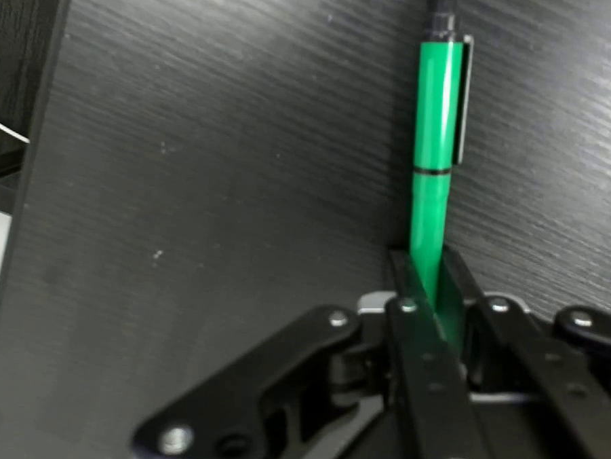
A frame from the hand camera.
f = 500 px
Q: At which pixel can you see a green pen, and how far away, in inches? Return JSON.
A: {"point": [435, 106], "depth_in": 5.4}
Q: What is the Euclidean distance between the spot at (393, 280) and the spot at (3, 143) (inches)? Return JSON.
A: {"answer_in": 45.4}
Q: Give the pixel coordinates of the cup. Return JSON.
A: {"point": null}
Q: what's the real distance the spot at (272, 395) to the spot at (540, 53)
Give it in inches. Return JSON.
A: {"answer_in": 4.6}
